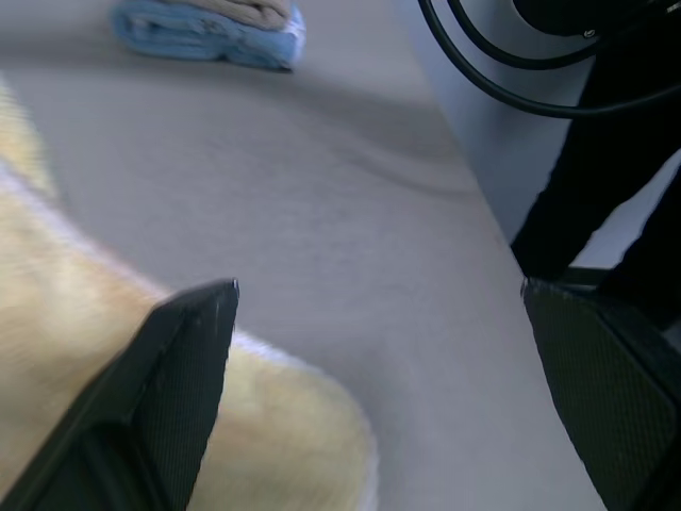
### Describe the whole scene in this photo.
A gripper's two dark, textured fingers reach in over a plain grey surface, with a soft yellowish cloth with a pale edge lying at the left. Folded fabric sits near the top of the surface. Dark legs and a looping black cable are visible at the upper right.

### Find the distance between the folded blue cloth at column 208, row 31 and the point at column 195, row 210. Reply in plain English.
Between the folded blue cloth at column 208, row 31 and the point at column 195, row 210, the distance is 212 mm.

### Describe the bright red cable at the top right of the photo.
The cable at the top right is black, not red, and it hangs in loops.

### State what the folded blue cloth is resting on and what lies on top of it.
The folded blue cloth is on the grey surface, with a greyish-beige folded cloth on top of it.

### Out of the point at column 177, row 339 and the folded blue cloth at column 208, row 31, which is closer in? Reply in plain English.
When the point at column 177, row 339 and the folded blue cloth at column 208, row 31 are compared by distance to the camera, the closer is the point at column 177, row 339.

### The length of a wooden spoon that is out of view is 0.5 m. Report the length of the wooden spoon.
The wooden spoon is 0.5 m long.

